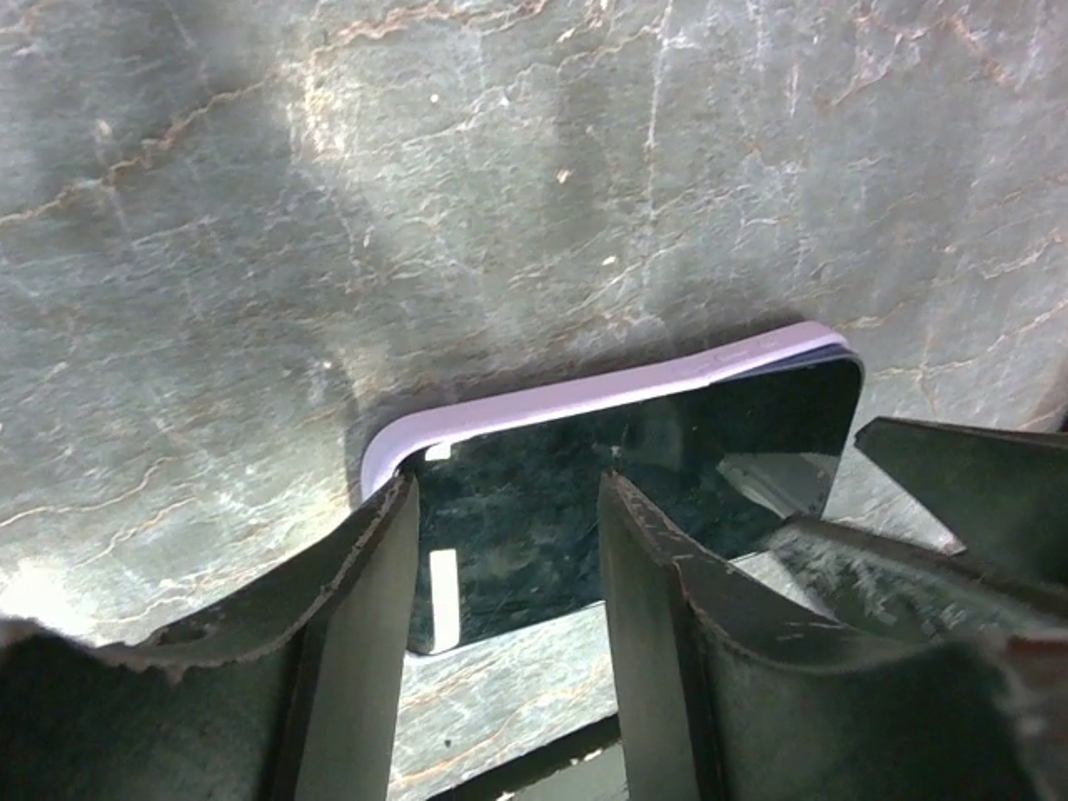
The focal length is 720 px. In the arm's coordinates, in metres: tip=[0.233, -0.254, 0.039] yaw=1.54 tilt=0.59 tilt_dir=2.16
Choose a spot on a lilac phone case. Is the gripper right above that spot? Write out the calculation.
Lilac phone case: at (449, 424)
Where the gripper would land: (466, 444)
Offset right in the image ≈ -0.002 m
Offset up in the image ≈ 0.004 m
Image right, in the arm's axes = (cos(yaw), sin(yaw)) = (cos(1.54), sin(1.54)) = (0.031, 1.000)
Image up, in the arm's axes = (-sin(yaw), cos(yaw)) = (-1.000, 0.031)
Move = offset right × image right + offset up × image up = -0.002 × (0.031, 1.000) + 0.004 × (-1.000, 0.031) = (-0.004, -0.002) m
Goal = tip + move = (0.233, -0.254) + (-0.004, -0.002) = (0.229, -0.256) m
Length of the move = √((-0.004)² + (-0.002)²) = 0.004 m
Lined up (within 0.02 m)? 0.004 < 0.02, so yes
